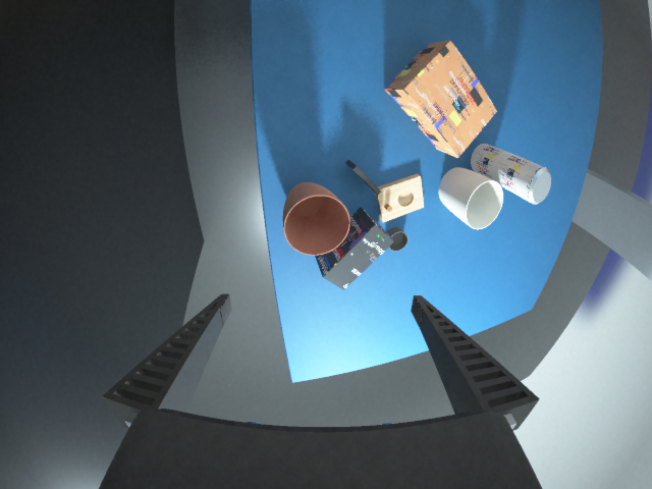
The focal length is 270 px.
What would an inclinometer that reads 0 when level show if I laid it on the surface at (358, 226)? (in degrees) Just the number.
90
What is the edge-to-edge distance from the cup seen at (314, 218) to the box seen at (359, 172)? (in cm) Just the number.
3.9
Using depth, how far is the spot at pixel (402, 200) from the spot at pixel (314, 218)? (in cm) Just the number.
13.7
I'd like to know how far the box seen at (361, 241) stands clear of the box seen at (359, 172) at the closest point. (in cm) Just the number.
3.1
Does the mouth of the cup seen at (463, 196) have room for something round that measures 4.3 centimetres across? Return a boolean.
True
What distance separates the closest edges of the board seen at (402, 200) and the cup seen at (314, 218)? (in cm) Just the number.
7.0
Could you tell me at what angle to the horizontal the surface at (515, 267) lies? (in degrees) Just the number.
0
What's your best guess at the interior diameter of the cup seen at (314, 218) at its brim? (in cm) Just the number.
7.0
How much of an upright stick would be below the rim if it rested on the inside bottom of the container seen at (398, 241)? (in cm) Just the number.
1.3
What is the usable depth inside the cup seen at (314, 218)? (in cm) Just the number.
7.8
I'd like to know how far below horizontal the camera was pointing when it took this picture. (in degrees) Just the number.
56
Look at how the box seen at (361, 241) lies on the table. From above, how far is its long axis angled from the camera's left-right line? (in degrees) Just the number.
46
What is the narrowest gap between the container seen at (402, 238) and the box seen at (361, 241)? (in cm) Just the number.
2.2
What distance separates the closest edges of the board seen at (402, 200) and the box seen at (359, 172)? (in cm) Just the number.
0.7
